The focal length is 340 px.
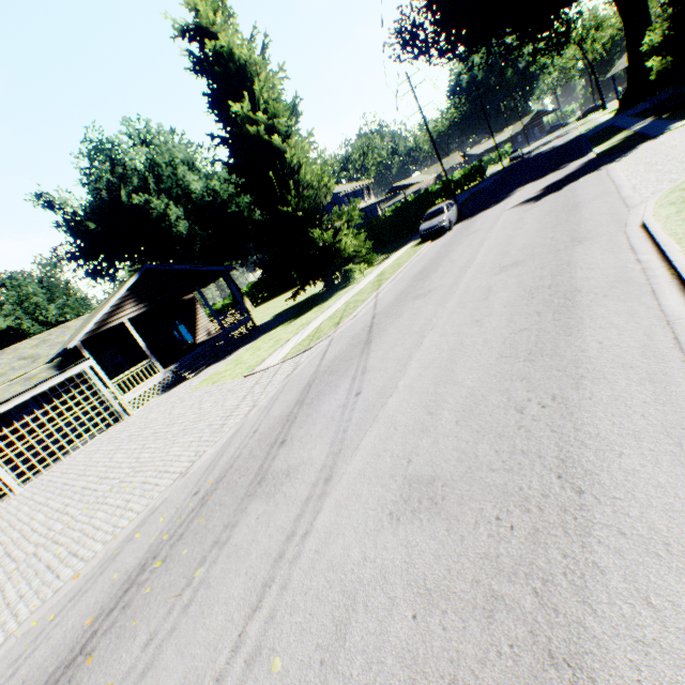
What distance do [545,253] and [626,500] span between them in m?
8.10

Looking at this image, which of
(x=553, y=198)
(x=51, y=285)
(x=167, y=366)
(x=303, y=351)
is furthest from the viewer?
(x=51, y=285)

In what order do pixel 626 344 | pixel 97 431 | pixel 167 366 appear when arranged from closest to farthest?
pixel 626 344, pixel 97 431, pixel 167 366

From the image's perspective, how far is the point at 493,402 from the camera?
15.8 feet

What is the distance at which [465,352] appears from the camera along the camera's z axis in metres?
6.52

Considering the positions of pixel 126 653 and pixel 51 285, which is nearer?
pixel 126 653

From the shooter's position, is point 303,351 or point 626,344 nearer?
point 626,344

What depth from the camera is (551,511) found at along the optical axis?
310 cm

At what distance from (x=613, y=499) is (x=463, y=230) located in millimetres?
18628

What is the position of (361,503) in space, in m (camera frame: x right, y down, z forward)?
(0.24, 2.03, 4.32)

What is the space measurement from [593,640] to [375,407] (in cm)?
428

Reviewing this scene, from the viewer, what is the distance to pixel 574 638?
2.29 metres

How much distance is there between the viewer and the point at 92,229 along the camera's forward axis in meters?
32.9

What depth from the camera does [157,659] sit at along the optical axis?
3.70 meters

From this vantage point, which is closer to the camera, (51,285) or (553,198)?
(553,198)

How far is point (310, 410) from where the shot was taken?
7555mm

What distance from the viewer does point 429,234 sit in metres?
21.6

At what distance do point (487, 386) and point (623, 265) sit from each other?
4.08 m

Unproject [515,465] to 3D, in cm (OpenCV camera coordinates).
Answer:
(188, 133, 373)

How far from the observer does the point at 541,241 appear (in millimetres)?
10430

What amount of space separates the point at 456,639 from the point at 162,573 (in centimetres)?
438

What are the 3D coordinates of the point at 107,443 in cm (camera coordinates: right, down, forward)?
(-1017, 438, 1483)

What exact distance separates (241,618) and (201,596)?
34.0 inches
